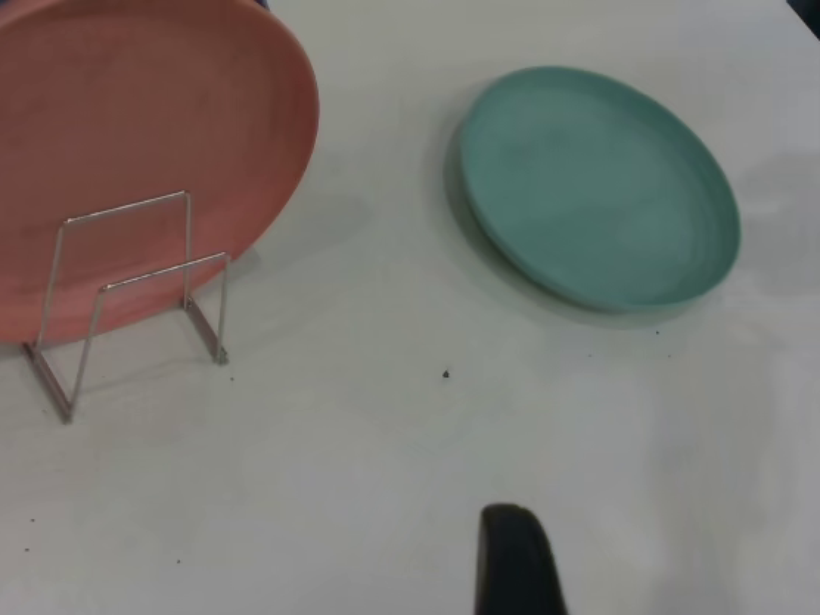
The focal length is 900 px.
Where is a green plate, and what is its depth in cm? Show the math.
Position in the image: (589, 183)
Edge pixels: (492, 85), (700, 294)
Apparent span = sqrt((700 - 492)**2 + (294 - 85)**2) = 295 px
Actual span ~ 19.0 cm
Depth = focal length * actual span / apparent span = 900 * 19.0 / 295 = 58.0 cm
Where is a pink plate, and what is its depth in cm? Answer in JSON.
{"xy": [61, 109], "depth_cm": 36.1}
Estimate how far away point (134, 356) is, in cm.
46.0
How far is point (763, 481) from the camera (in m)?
0.532
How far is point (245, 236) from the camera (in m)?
0.470
